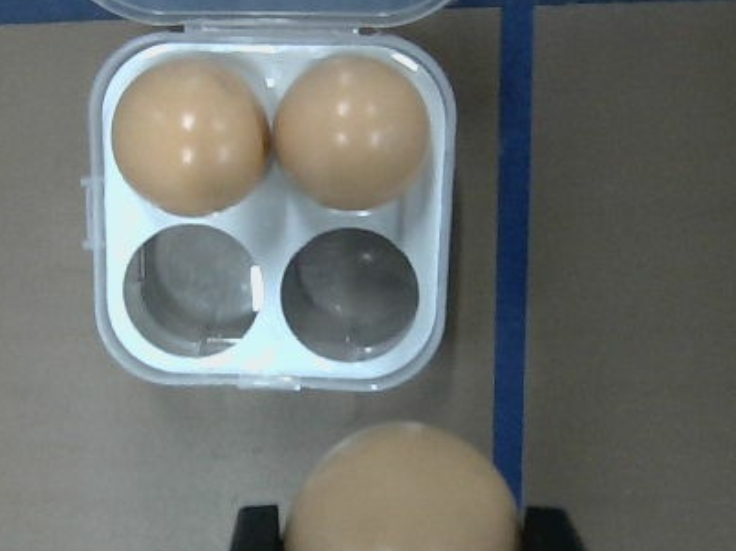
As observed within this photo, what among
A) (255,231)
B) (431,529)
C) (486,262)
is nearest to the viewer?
(431,529)

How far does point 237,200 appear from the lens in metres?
0.225

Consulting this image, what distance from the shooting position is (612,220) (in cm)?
27.3

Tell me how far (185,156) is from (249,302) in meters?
0.064

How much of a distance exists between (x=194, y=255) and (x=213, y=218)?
2.2cm

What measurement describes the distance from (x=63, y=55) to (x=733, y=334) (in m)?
0.232

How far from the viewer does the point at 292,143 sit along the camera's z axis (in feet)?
0.717

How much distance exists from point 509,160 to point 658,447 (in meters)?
0.108

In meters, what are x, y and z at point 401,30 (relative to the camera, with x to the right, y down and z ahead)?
(0.010, -0.076, 0.263)

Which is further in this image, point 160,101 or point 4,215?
point 4,215

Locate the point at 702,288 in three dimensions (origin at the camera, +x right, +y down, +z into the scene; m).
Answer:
(0.107, 0.004, 0.277)

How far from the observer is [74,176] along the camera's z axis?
10.64 inches

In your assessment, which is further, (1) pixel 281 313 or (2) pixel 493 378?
(2) pixel 493 378

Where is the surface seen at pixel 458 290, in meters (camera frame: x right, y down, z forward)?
(0.029, 0.005, 0.277)

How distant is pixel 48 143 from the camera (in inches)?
10.56

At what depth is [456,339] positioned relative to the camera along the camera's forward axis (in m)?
0.280

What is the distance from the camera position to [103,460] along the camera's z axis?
0.287m

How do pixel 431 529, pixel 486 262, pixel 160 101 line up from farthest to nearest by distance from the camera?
pixel 486 262, pixel 160 101, pixel 431 529

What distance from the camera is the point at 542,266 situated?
0.906 ft

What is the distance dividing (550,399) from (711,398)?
5.2cm

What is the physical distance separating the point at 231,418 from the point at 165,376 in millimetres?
44

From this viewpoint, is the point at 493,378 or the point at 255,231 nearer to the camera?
the point at 255,231

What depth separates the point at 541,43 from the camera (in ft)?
0.865
